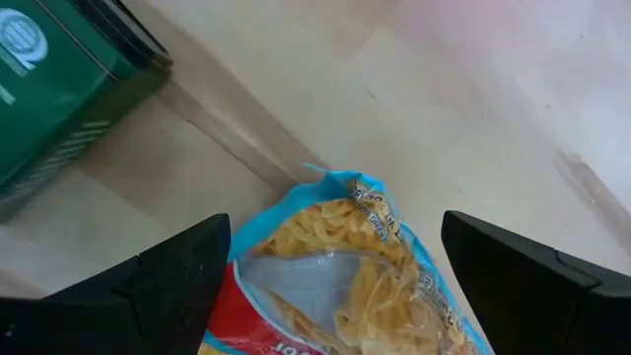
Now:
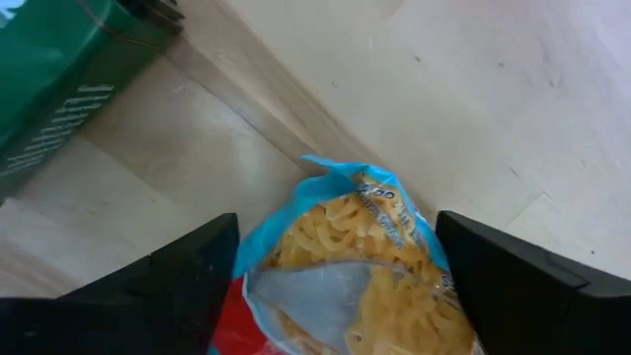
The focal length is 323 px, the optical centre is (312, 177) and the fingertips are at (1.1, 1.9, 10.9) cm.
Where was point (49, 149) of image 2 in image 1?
[47, 178]
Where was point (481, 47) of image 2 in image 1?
[423, 87]
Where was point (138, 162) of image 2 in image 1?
[127, 187]
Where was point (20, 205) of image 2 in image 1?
[10, 231]
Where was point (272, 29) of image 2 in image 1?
[248, 72]
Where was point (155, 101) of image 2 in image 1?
[144, 133]
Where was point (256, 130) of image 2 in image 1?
[234, 156]
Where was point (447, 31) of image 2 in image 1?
[395, 73]
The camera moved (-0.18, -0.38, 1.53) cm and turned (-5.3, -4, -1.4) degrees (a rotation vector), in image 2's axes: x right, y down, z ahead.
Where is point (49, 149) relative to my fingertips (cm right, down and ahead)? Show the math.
Match in image 1: (47, 178)
Lens distortion: small
Without the rotation = (47, 178) rotated by (5.3, 4, 1.4) degrees = (82, 143)
Disparity in x = 82 - 49 = 33 px
Pixels from centre = 82 - 312 = -230 px
Depth = (focal length · move right - pixels from centre · move ahead) / disparity = (323 · (-0.18) - (-230) · 1.53) / 33 = (-58.14 - (-351.9)) / 33 = 293.76 / 33 = 8.9 cm
Right of the camera = (x - centre x) · depth / focal length = (49 - 312) · 8.9 / 323 = -7.2 cm
Down from the camera = (y - centre y) · depth / focal length = (149 - 177) · 8.9 / 323 = -0.8 cm
Offset = (right, down, depth) - fingertips = (-7.2, -0.8, 8.9) - (1.1, 1.9, 10.9) = (-8.3, -2.7, -2.0) cm
If I closed now, would that point be between the fingertips? no
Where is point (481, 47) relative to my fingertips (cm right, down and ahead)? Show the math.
Match in image 1: (423, 87)
Lens distortion: small
Without the rotation = (423, 87) rotated by (5.3, 4, 1.4) degrees = (456, 54)
Disparity in x = 456 - 481 = -25 px
Pixels from centre = 456 - 312 = 144 px
Depth = (focal length · move right - pixels from centre · move ahead) / disparity = (323 · (-0.18) - 144 · 1.53) / (-25) = (-58.14 - 220.32) / (-25) = -278.46 / (-25) = 11.1 cm
Right of the camera = (x - centre x) · depth / focal length = (481 - 312) · 11.1 / 323 = 5.8 cm
Down from the camera = (y - centre y) · depth / focal length = (47 - 177) · 11.1 / 323 = -4.5 cm
Offset = (right, down, depth) - fingertips = (5.8, -4.5, 11.1) - (1.1, 1.9, 10.9) = (4.7, -6.4, 0.2) cm
If I closed now, would that point be between the fingertips? no
